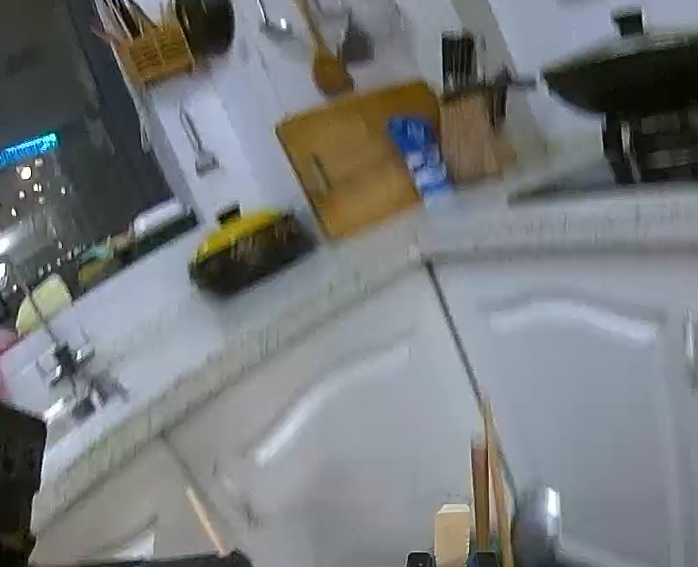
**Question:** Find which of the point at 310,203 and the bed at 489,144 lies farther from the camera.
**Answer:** Not in view.

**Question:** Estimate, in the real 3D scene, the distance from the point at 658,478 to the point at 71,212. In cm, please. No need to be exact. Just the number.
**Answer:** 132

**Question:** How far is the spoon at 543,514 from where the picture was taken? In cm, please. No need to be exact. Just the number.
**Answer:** 27

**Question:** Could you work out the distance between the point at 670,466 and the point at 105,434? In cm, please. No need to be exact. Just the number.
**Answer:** 72

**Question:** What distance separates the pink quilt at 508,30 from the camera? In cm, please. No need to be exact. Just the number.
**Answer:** No pink quilt in view.

